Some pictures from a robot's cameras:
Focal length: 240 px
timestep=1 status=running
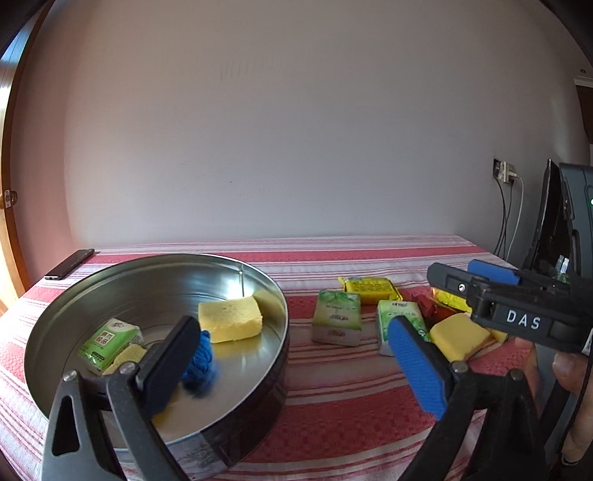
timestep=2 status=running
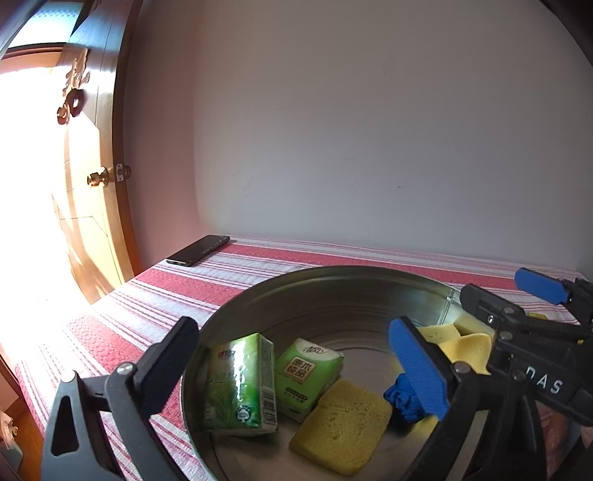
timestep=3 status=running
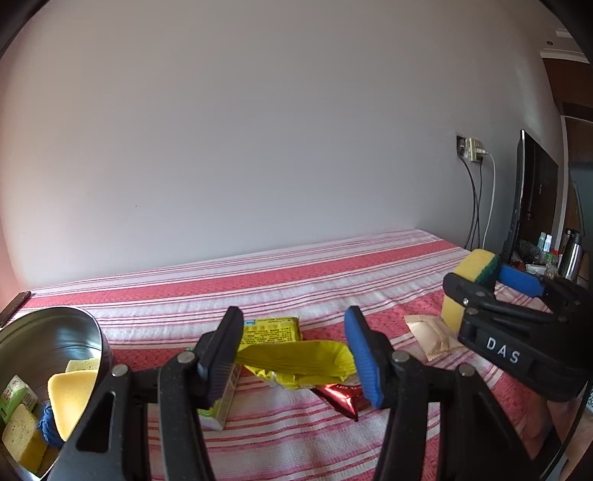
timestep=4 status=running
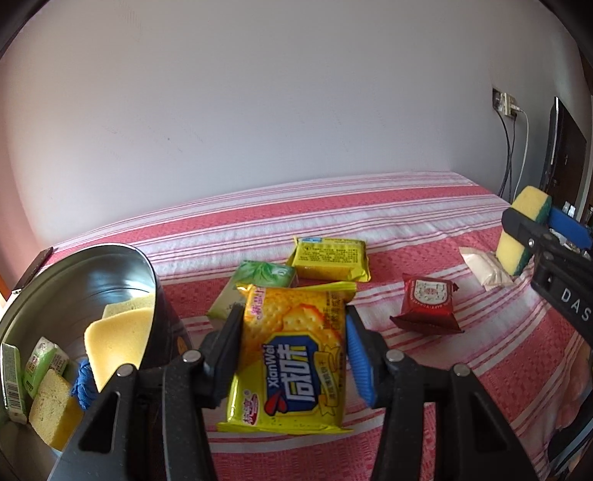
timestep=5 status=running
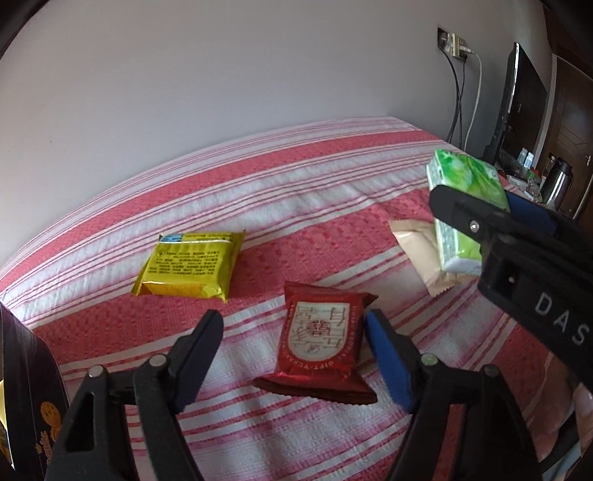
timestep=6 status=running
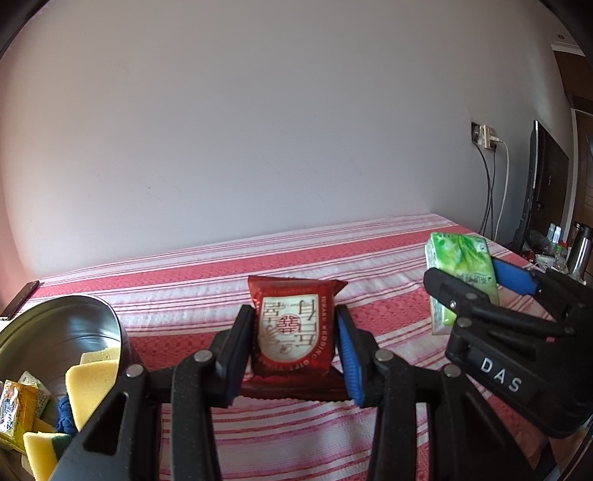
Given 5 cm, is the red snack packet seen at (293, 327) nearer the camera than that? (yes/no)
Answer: No
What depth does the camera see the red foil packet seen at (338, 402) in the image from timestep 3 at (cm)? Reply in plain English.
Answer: It's roughly 14.7 cm from the lens.
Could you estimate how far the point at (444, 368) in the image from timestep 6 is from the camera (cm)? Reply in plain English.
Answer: The camera is 6.1 cm from the point at (444, 368) in the image from timestep 6.
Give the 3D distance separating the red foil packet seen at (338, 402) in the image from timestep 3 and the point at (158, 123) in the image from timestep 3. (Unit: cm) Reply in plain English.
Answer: ~50.7 cm
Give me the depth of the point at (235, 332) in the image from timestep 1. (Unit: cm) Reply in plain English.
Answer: About 21.6 cm from the camera.
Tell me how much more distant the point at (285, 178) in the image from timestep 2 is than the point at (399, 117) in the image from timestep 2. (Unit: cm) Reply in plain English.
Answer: 11.8 cm, approximately.
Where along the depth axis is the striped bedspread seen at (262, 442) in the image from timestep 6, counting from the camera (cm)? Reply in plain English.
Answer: 11.6 cm, roughly.
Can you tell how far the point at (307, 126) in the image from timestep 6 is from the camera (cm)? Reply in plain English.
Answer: 42.6 cm, roughly.
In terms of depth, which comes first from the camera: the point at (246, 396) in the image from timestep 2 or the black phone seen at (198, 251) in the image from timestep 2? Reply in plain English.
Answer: Looks like the point at (246, 396) in the image from timestep 2.
